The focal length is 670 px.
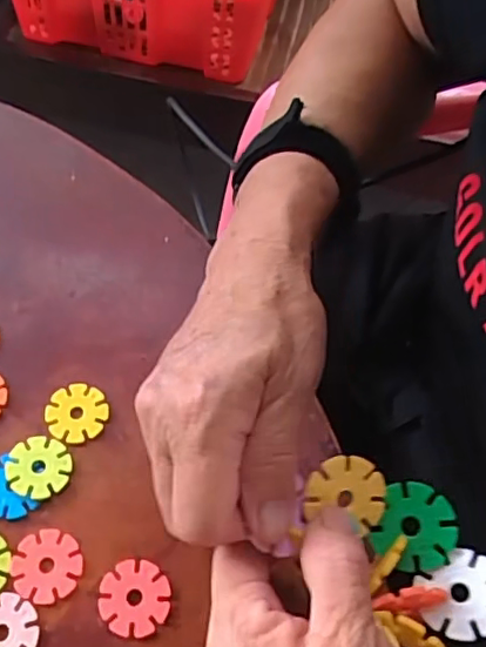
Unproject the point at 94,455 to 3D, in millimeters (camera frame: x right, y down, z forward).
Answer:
(-75, 66, 330)

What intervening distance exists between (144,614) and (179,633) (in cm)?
1.7

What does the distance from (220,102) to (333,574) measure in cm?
63.4

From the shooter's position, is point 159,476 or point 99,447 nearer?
point 159,476

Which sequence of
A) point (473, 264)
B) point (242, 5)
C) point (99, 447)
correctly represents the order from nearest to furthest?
point (473, 264) < point (99, 447) < point (242, 5)

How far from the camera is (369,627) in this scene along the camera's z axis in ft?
0.68

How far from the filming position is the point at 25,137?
43.2 centimetres

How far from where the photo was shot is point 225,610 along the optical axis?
0.22m

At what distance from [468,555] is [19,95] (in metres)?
0.75

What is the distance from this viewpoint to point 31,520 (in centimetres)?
31.2

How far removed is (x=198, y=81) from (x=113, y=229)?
1.340ft

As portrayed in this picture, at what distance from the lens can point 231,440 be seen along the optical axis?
0.738 ft

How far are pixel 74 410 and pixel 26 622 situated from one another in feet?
0.33

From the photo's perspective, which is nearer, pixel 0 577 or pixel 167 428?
pixel 167 428

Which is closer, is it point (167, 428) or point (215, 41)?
point (167, 428)

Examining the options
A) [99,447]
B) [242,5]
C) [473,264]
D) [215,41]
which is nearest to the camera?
[473,264]

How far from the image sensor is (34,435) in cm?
33.0

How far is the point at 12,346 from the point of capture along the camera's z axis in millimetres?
357

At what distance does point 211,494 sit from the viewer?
8.80 inches

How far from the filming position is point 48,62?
75.5 cm

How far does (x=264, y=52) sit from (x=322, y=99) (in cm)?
52.0

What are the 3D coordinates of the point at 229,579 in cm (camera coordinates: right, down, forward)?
(-0.5, 8.9, 23.2)

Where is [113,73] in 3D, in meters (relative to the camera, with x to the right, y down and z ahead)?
(-0.149, -0.286, 0.755)
